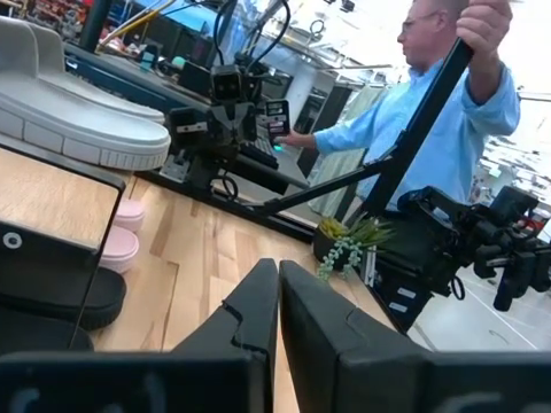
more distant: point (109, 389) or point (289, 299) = point (289, 299)
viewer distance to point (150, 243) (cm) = 40.3
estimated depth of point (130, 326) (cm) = 29.1
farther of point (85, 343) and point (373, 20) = point (373, 20)
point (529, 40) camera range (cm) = 308.3
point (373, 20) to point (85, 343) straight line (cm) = 357.4
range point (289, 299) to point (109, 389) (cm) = 5.5
